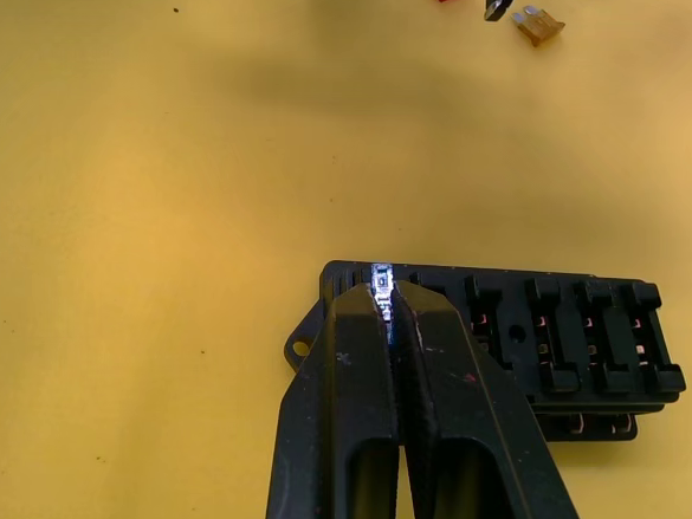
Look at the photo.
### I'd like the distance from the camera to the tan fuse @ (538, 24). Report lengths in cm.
19.8 cm

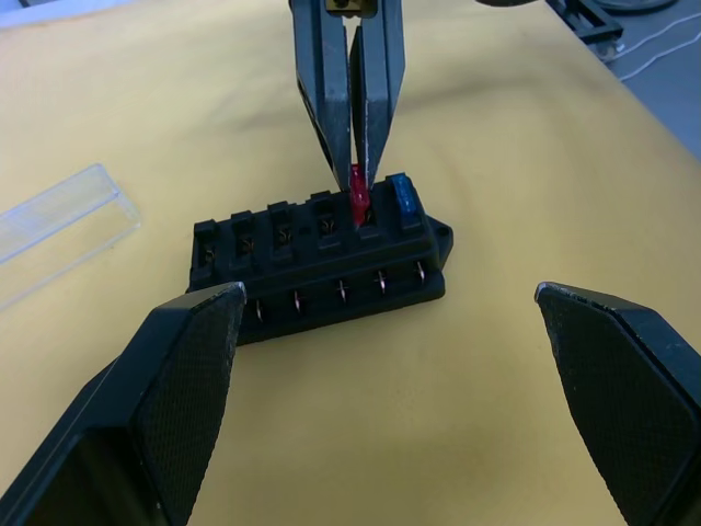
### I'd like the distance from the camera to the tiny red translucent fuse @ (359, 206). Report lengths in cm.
15.1 cm

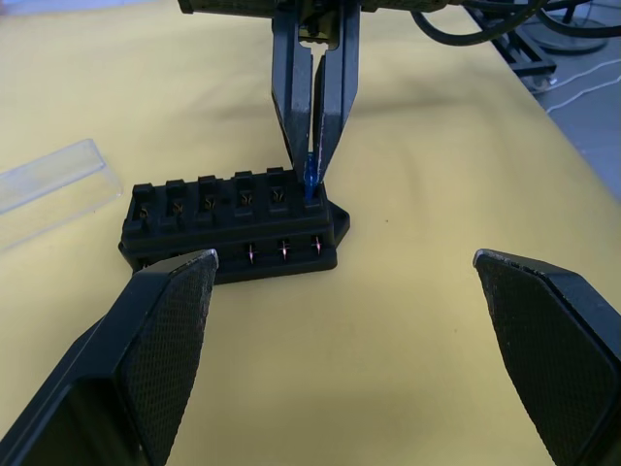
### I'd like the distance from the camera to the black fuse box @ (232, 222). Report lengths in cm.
15.7 cm

